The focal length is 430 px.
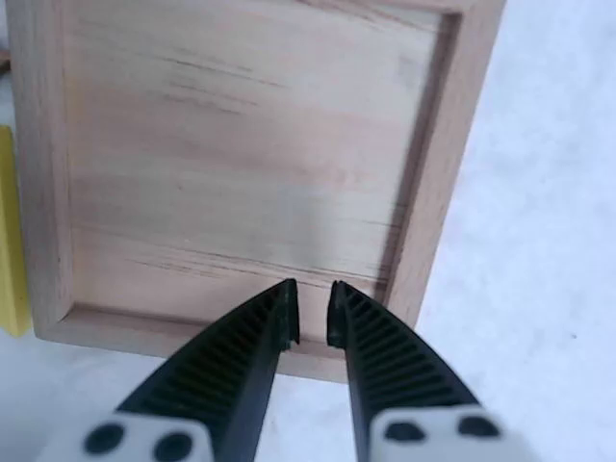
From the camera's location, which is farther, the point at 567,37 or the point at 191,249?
the point at 191,249

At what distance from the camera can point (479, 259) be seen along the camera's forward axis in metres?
0.135

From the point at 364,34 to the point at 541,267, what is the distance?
0.287 ft

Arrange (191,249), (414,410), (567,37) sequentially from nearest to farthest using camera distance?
(414,410), (567,37), (191,249)

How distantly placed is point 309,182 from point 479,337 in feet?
0.253

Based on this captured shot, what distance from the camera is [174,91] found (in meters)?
0.119

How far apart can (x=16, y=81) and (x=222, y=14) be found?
0.060 metres

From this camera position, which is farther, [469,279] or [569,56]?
[469,279]

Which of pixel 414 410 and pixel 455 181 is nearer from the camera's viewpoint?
pixel 414 410

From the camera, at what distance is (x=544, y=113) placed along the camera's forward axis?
11.9cm

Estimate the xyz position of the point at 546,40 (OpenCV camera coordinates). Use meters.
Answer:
(0.059, -0.050, 0.113)

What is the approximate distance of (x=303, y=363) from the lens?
0.145m

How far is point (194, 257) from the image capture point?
13.6 centimetres

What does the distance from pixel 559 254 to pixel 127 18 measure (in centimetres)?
14.0

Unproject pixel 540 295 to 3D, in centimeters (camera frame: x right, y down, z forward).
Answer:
(7.0, 2.0, 13.9)

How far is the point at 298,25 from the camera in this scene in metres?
0.113

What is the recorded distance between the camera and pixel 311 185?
5.03 inches

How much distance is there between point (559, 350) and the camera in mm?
146

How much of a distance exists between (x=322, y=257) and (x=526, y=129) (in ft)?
0.226

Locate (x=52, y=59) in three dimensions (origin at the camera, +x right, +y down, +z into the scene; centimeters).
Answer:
(-7.2, -4.6, 11.6)

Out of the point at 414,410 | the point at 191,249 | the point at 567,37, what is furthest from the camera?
the point at 191,249

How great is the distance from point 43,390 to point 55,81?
0.108 meters

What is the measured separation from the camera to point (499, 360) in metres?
0.148
